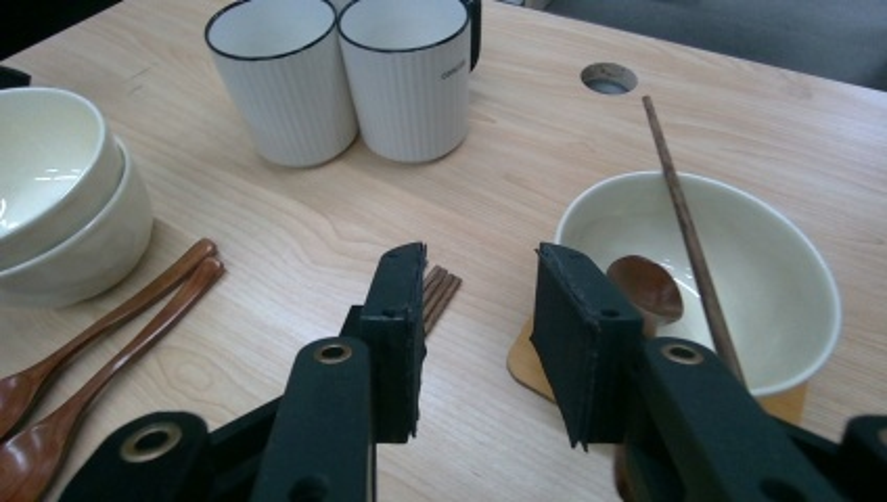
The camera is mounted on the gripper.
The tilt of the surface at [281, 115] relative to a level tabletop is 89°.
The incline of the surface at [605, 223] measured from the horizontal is 71°.
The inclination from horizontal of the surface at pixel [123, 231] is 73°.
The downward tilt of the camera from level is 54°.
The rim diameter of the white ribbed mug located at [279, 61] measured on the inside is 7.8 centimetres.
